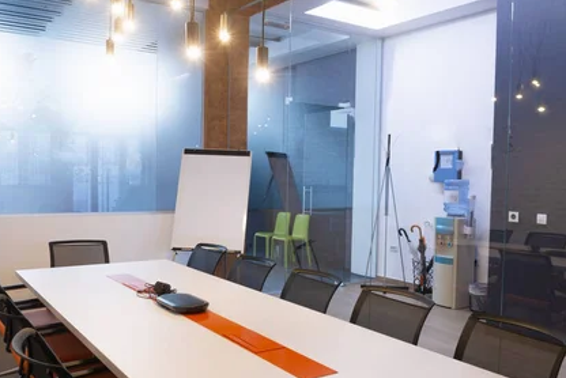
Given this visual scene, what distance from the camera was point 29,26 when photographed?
5.64 meters

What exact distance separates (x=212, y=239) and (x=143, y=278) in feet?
6.85

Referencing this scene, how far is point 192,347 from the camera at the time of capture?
242cm

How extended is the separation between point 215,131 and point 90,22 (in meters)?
1.80

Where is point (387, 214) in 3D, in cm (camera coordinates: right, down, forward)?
(147, 36, 749)

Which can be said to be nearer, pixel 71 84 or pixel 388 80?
pixel 71 84

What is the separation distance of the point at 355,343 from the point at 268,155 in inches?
178

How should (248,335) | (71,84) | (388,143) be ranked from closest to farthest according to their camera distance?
(248,335)
(71,84)
(388,143)

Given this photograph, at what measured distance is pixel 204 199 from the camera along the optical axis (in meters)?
6.18

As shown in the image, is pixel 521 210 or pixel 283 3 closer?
pixel 521 210

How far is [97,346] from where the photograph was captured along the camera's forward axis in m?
2.43

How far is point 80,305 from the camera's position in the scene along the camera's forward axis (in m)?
3.17

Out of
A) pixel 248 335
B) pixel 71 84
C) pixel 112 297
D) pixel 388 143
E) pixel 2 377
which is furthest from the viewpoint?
pixel 388 143

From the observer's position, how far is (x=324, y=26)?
699 cm

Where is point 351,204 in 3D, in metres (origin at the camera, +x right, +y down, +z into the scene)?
(0.95, 0.22, 7.35)

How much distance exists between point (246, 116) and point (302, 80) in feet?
2.71

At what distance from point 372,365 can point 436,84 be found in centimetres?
542

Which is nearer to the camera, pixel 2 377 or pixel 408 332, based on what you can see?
pixel 408 332

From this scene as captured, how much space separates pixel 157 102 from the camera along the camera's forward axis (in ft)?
21.0

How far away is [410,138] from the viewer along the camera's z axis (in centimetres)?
727

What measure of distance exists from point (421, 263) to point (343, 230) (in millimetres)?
1108

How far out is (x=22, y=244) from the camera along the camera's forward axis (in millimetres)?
5568

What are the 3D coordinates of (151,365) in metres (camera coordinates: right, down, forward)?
(-0.54, 0.72, 2.19)
